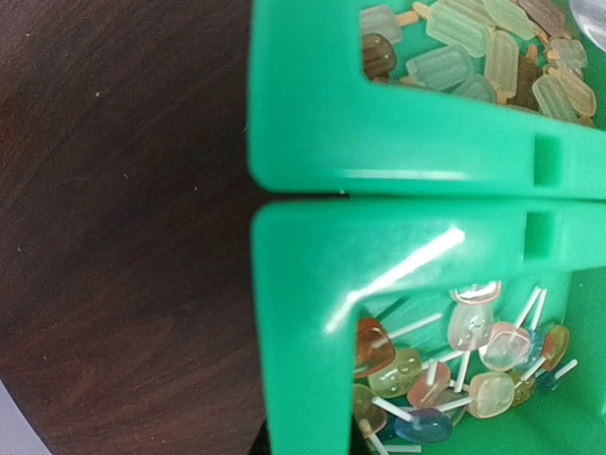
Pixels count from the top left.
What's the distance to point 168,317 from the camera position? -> 17.1 cm.
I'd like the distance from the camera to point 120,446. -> 19.4 cm.
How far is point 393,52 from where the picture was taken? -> 10.5 cm.
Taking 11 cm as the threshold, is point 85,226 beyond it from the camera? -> Yes.
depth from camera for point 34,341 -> 19.3 cm.
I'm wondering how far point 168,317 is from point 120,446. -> 14.2 cm.
